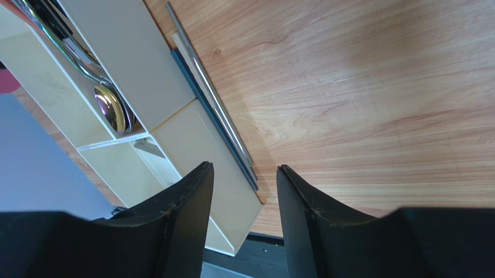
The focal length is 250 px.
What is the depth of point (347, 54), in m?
0.17
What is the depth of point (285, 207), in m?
0.11
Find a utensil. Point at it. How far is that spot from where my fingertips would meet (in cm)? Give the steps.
Where the fingertips would meet: pixel (243, 167), depth: about 14.9 cm
Utensil: pixel (107, 100), depth: about 24.5 cm
Forward = object depth - fingertip depth = 24.5 - 14.9 = 9.6 cm
Right of the fingertips: about -13.4 cm
Down from the fingertips: about -5.4 cm
Total distance = sqrt(forward^2 + right^2 + down^2) = sqrt(9.6^2 + (-13.4)^2 + (-5.4)^2) = 17.3 cm
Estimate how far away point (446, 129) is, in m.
0.16
